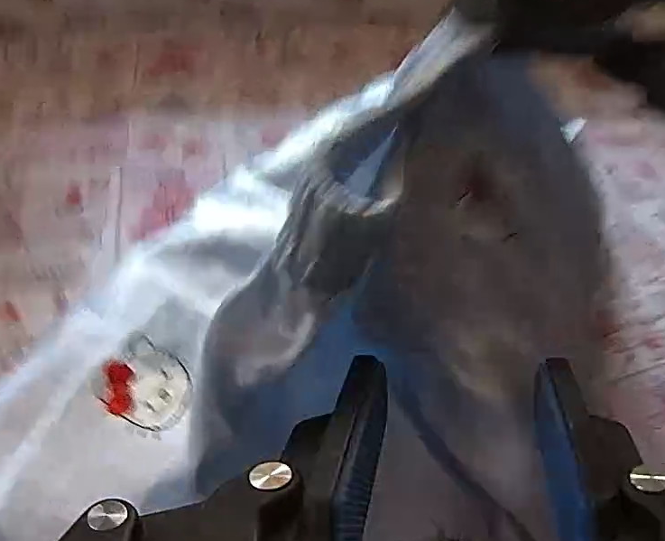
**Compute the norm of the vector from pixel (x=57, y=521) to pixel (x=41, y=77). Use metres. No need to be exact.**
about 0.31 m

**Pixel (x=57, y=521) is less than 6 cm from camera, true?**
no

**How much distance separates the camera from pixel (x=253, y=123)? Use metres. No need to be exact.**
about 0.31 m

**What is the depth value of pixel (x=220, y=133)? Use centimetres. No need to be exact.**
about 30 cm

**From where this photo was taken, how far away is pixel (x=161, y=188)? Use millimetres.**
about 259 mm

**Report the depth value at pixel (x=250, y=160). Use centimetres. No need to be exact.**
about 29 cm

